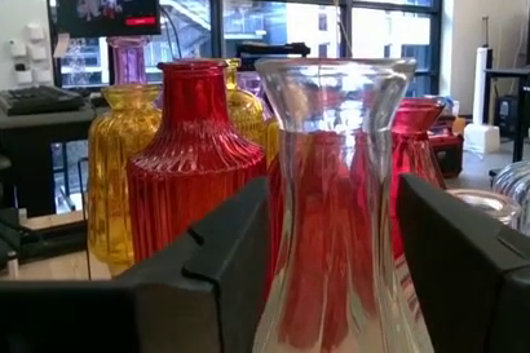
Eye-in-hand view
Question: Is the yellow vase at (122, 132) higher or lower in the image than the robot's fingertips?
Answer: higher

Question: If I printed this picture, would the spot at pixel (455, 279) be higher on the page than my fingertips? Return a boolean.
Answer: false

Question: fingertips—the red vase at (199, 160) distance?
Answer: 7.3 cm

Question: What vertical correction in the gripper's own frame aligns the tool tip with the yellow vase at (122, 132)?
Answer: 4.0 cm down

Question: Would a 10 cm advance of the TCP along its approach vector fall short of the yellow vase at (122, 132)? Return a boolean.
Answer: true

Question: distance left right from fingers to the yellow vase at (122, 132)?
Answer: 11.5 cm to the left

